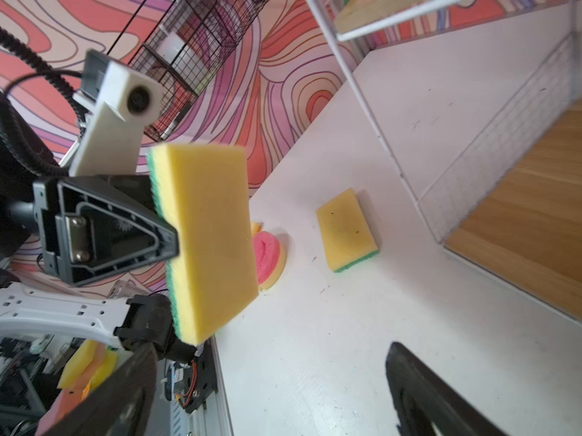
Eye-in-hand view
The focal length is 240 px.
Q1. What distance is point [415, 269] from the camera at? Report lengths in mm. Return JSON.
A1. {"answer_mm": 297}

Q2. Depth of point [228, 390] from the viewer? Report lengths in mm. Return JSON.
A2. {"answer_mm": 370}

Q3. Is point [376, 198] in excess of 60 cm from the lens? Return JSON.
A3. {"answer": false}

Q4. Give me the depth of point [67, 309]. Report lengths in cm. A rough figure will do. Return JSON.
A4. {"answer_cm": 36}

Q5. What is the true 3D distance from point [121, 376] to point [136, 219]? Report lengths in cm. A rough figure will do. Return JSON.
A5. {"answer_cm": 10}

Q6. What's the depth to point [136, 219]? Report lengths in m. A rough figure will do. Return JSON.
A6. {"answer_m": 0.15}

